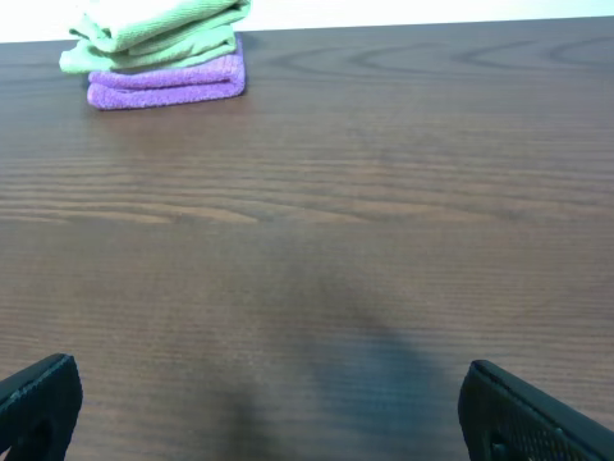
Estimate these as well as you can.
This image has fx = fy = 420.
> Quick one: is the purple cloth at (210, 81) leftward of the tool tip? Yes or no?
Yes
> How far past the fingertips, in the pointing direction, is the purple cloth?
Approximately 35.6 centimetres
